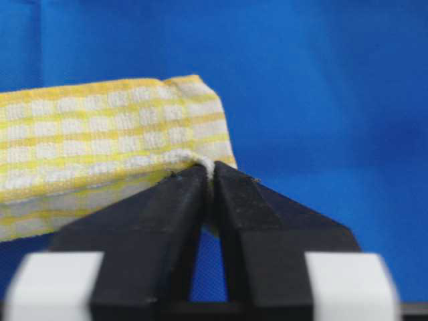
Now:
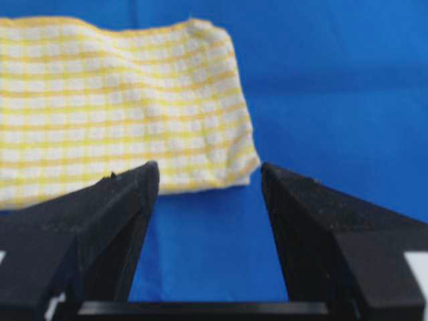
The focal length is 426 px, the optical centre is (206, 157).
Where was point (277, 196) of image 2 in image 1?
on the gripper
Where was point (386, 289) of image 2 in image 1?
on the gripper
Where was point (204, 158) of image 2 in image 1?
hidden
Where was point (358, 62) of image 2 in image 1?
[362, 121]
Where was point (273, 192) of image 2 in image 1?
on the gripper
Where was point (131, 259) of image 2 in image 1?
on the gripper
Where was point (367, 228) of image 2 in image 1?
on the gripper
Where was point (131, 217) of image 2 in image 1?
on the gripper
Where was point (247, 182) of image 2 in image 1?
out of view
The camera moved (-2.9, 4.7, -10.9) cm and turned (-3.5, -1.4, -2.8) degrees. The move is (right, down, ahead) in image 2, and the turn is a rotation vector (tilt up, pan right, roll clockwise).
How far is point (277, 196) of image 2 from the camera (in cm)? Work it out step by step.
Match in image 1: it moves with the camera, so can't triangulate
Depth ≈ 13.9 cm
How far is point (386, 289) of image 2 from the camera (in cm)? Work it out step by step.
Match in image 1: it moves with the camera, so can't triangulate
Depth ≈ 8.2 cm
